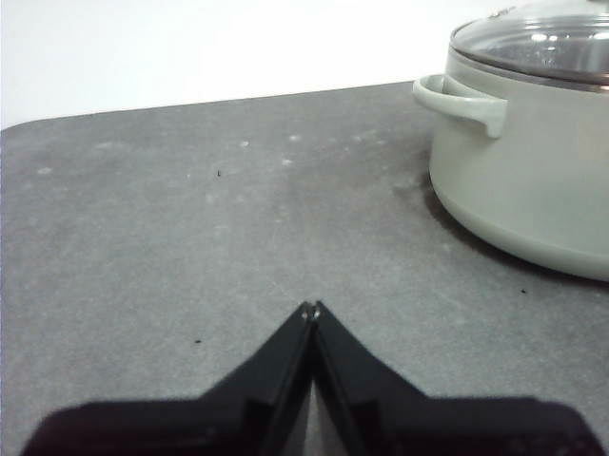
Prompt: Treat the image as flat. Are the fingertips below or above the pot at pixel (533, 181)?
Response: below

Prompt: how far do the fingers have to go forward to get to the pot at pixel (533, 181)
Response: 155 mm

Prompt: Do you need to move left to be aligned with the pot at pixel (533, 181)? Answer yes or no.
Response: no

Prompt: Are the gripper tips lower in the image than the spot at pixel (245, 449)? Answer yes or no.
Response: no

